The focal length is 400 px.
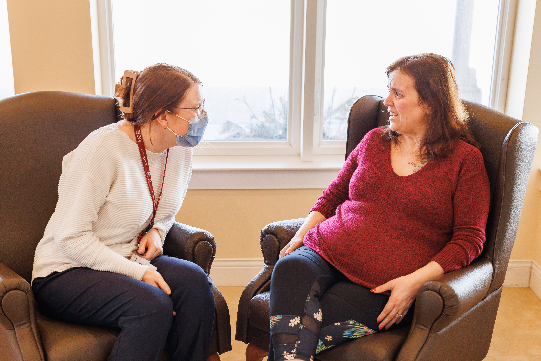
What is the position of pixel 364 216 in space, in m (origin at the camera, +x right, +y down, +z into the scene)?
(0.33, 0.12, 1.39)

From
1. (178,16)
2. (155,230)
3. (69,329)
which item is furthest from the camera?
(178,16)

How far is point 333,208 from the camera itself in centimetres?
161

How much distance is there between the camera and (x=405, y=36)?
228cm

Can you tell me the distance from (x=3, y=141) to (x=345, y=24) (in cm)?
177

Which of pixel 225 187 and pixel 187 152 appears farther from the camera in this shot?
pixel 225 187

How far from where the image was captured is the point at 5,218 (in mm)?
1410

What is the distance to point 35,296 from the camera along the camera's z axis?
50.4 inches

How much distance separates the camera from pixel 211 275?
2.35 metres

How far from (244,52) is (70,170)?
4.44 feet

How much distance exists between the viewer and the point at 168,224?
1.55 metres

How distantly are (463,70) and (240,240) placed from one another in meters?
1.65

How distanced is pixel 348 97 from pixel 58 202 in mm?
1684

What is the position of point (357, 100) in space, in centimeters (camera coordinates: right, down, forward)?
(38, -35, 174)

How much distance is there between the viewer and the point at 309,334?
1146 mm

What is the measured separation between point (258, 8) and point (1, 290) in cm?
183

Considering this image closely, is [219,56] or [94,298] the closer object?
[94,298]

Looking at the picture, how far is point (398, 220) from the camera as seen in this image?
1.32 m

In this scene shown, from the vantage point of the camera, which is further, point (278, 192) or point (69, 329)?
point (278, 192)

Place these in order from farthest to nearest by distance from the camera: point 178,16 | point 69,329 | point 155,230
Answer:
1. point 178,16
2. point 155,230
3. point 69,329

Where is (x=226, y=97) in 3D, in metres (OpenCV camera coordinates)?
(-0.26, -0.49, 2.34)

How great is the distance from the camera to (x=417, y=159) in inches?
55.1

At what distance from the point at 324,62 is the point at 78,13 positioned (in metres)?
1.30
